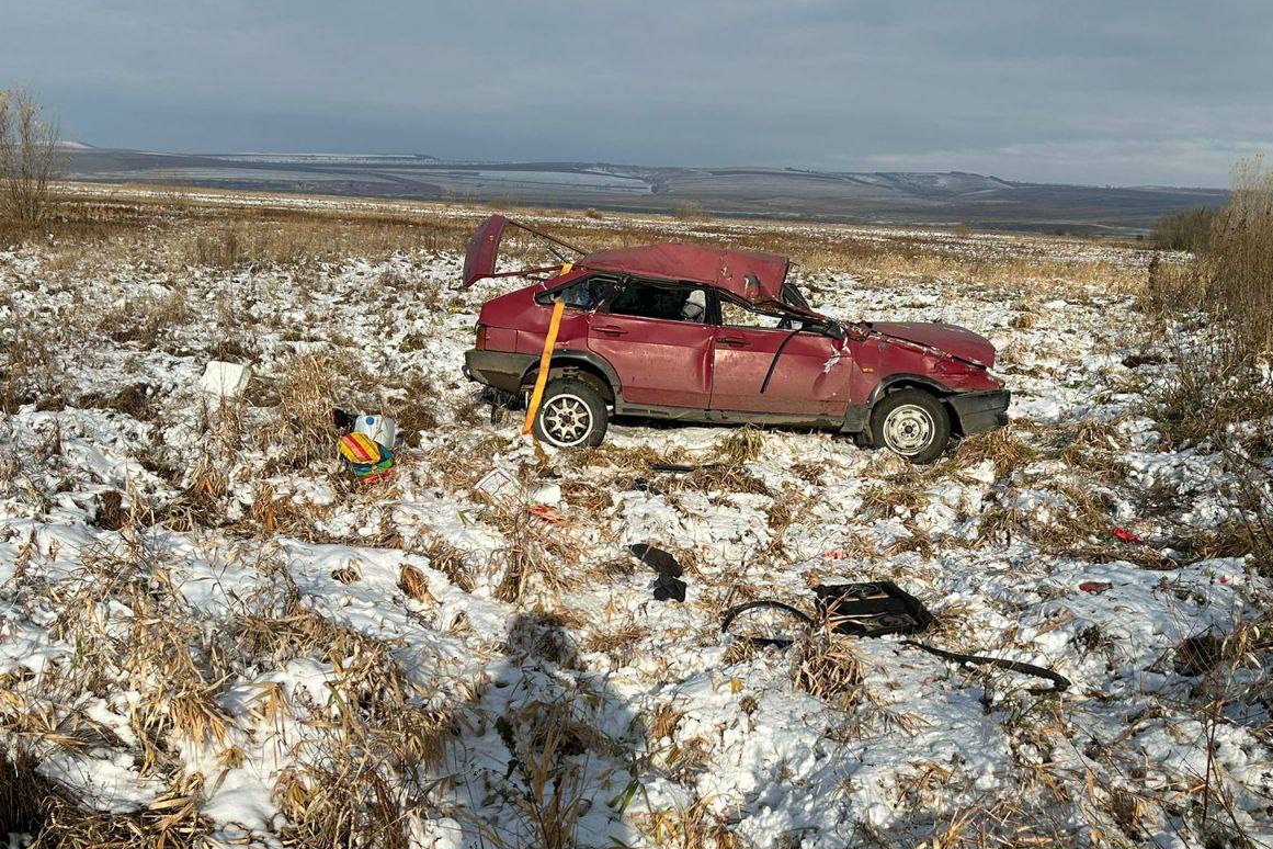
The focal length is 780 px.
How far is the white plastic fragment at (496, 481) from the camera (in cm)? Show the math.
Edges: (479, 480), (519, 493)
True span ≈ 34.6 cm
Apparent span = sqrt((519 - 479)^2 + (493 - 480)^2) = 42 px
Depth = focal length * true span / apparent span = 780 * 34.6 / 42 = 642.6 cm
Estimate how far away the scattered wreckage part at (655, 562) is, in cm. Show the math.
Edges: (636, 543), (679, 577)
True span ≈ 38.5 cm
Apparent span = sqrt((679 - 636)^2 + (577 - 543)^2) = 55 px
Depth = focal length * true span / apparent span = 780 * 38.5 / 55 = 546.0 cm
